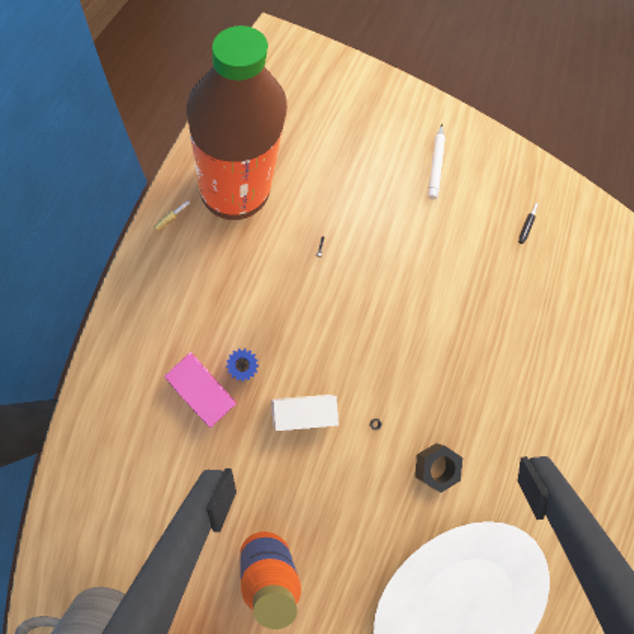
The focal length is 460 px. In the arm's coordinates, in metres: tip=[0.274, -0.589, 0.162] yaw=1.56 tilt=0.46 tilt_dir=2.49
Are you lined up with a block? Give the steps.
Block: at (304, 411)
Going straight down, the gripper lands at: (284, 410)
Error right in the image: about 0.016 m
Error up in the image: about -0.002 m
Image right, in the arm's axes = (cos(yaw), sin(yaw)) = (cos(1.56), sin(1.56)) = (0.011, 1.000)
Image up, in the arm's axes = (-sin(yaw), cos(yaw)) = (-1.000, 0.011)
Move = error right * image right + error up * image up = 0.016 * (0.011, 1.000) + (-0.002) * (-1.000, 0.011) = (0.002, 0.016) m
New position = tip + move = (0.274, -0.589) + (0.002, 0.016) = (0.276, -0.573) m
Length of the move = sqrt(0.002^2 + 0.016^2) = 0.016 m
Lined up (within 0.02 m)? 0.016 < 0.02, so yes
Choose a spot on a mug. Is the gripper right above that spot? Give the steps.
Mug: at (77, 624)
Going straight down, the gripper lands at: (284, 410)
Error right in the image: about -0.182 m
Error up in the image: about -0.165 m
Image right, in the arm's axes = (cos(yaw), sin(yaw)) = (cos(1.56), sin(1.56)) = (0.011, 1.000)
Image up, in the arm's axes = (-sin(yaw), cos(yaw)) = (-1.000, 0.011)
Move = error right * image right + error up * image up = -0.182 * (0.011, 1.000) + (-0.165) * (-1.000, 0.011) = (0.163, -0.184) m
New position = tip + move = (0.274, -0.589) + (0.163, -0.184) = (0.437, -0.773) m
Length of the move = sqrt(0.163^2 + (-0.184)^2) = 0.246 m
Lined up (within 0.02 m)? 0.246 >= 0.02, so no
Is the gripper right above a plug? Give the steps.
Plug: at (170, 216)
Going straight down, the gripper lands at: (284, 410)
Error right in the image: about -0.097 m
Error up in the image: about 0.169 m
Image right, in the arm's axes = (cos(yaw), sin(yaw)) = (cos(1.56), sin(1.56)) = (0.011, 1.000)
Image up, in the arm's axes = (-sin(yaw), cos(yaw)) = (-1.000, 0.011)
Move = error right * image right + error up * image up = -0.097 * (0.011, 1.000) + 0.169 * (-1.000, 0.011) = (-0.170, -0.095) m
New position = tip + move = (0.274, -0.589) + (-0.170, -0.095) = (0.104, -0.684) m
Length of the move = sqrt((-0.170)^2 + (-0.095)^2) = 0.195 m
Lined up (within 0.02 m)? 0.195 >= 0.02, so no
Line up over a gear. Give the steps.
Gear: at (235, 357)
Going straight down, the gripper lands at: (284, 410)
Error right in the image: about -0.037 m
Error up in the image: about 0.044 m
Image right, in the arm's axes = (cos(yaw), sin(yaw)) = (cos(1.56), sin(1.56)) = (0.011, 1.000)
Image up, in the arm's axes = (-sin(yaw), cos(yaw)) = (-1.000, 0.011)
Move = error right * image right + error up * image up = -0.037 * (0.011, 1.000) + 0.044 * (-1.000, 0.011) = (-0.044, -0.037) m
New position = tip + move = (0.274, -0.589) + (-0.044, -0.037) = (0.230, -0.626) m
Length of the move = sqrt((-0.044)^2 + (-0.037)^2) = 0.057 m
Lined up to begin with (within 0.02 m)? 0.057 >= 0.02, so no
